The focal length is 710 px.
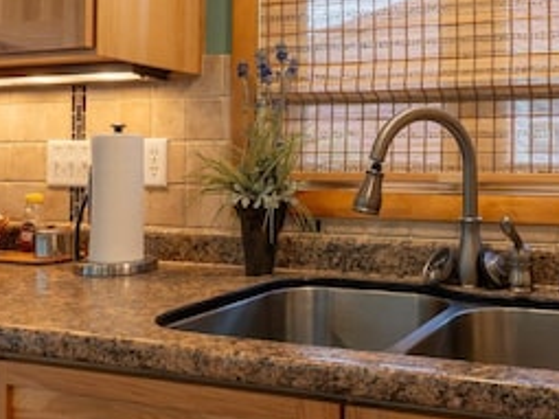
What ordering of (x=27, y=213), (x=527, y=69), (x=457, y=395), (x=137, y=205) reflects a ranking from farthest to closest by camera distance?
(x=27, y=213) → (x=137, y=205) → (x=527, y=69) → (x=457, y=395)

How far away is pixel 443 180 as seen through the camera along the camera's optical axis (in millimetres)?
1431

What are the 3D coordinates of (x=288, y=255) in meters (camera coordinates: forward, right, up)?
(1.57, 0.03, -0.10)

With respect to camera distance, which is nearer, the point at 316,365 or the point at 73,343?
the point at 316,365

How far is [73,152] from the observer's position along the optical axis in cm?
185

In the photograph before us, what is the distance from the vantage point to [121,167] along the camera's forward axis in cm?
152

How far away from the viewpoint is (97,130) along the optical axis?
1829 mm

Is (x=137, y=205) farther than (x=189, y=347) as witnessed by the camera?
Yes

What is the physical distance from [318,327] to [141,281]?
1.16ft

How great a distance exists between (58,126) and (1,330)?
891mm

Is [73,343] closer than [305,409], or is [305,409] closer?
[305,409]

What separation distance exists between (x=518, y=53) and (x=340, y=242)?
532 mm

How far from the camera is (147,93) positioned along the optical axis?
1757 mm

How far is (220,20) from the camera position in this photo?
1.67 metres

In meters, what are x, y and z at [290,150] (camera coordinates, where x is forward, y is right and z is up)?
(1.48, 0.03, 0.12)

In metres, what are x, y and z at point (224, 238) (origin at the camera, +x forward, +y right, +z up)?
(1.64, -0.11, -0.06)

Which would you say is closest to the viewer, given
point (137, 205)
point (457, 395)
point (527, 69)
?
point (457, 395)

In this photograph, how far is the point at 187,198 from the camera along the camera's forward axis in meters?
1.72

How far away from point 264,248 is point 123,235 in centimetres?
29

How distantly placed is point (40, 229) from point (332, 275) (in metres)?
0.73

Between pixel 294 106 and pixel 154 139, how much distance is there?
0.36 m

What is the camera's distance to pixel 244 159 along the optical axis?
1.51 metres

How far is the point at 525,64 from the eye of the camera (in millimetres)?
1325
